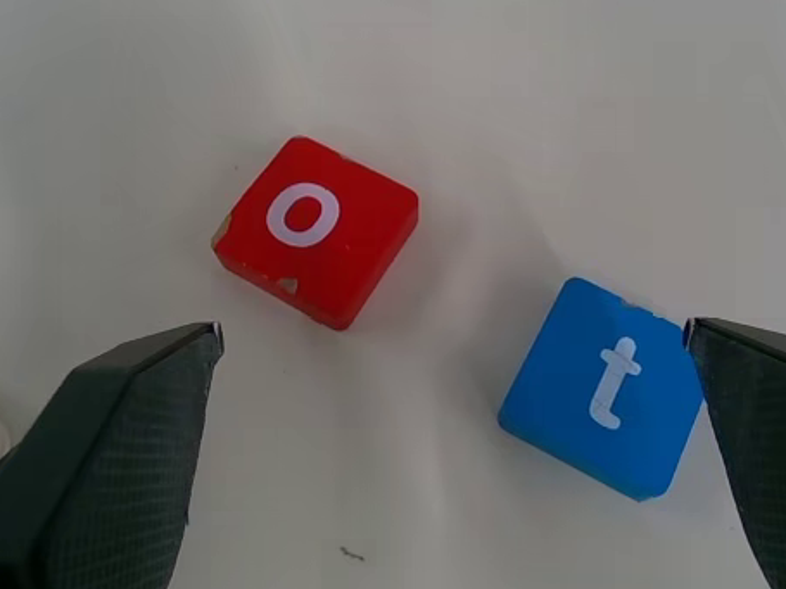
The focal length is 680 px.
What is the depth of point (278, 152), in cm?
14.9
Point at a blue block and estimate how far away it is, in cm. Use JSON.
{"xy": [607, 389], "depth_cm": 12.7}
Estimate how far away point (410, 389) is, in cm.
14.2
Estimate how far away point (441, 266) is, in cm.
15.3
